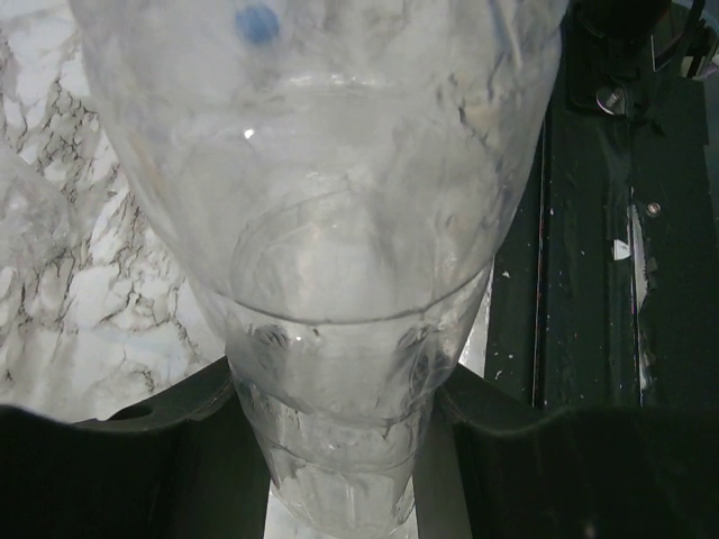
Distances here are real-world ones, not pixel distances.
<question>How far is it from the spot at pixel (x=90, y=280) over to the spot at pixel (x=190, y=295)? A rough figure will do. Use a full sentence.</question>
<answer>A straight line from the spot at pixel (x=90, y=280) to the spot at pixel (x=190, y=295) would be 7 cm long.</answer>
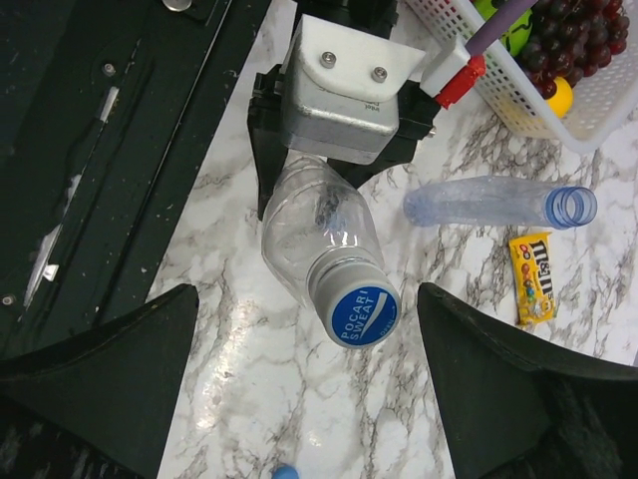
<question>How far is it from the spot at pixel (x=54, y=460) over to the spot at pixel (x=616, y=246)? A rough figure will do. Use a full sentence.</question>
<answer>A straight line from the spot at pixel (x=54, y=460) to the spot at pixel (x=616, y=246) would be 72 cm long.</answer>
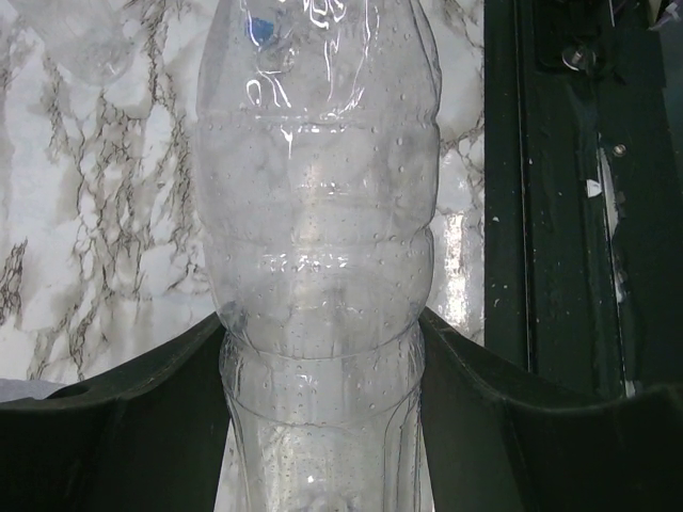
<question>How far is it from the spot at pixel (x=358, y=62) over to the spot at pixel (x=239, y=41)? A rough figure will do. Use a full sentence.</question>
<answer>A straight line from the spot at pixel (x=358, y=62) to the spot at pixel (x=239, y=41) would be 2 cm long.</answer>
